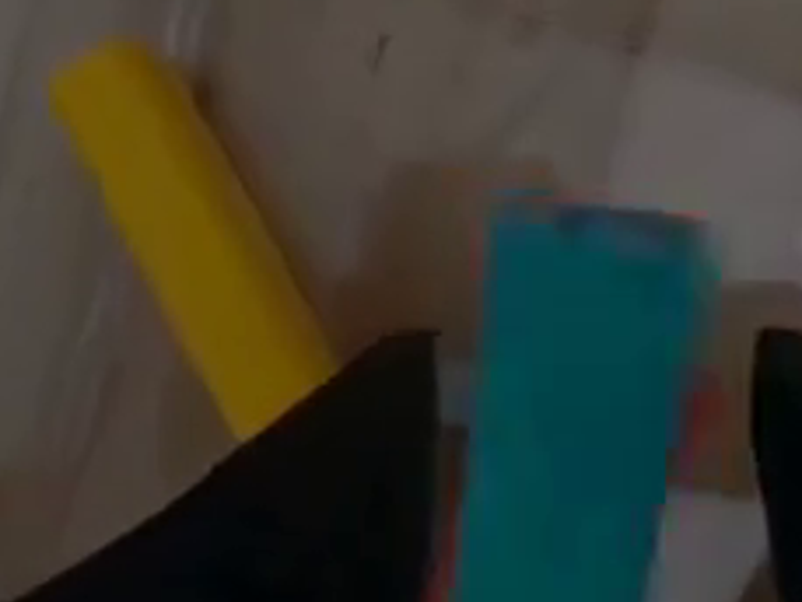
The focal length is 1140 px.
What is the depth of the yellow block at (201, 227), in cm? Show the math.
Real span: about 1.7 cm
Endpoints: (138, 261), (249, 202)
Span in pixels = sqrt((249 - 138)^2 + (261 - 202)^2) = 126 px
Depth = focal length * real span / span in pixels = 1140 * 1.7 / 126 = 15.4 cm
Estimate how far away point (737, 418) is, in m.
0.181
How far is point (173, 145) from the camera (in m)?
0.156
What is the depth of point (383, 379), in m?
0.092
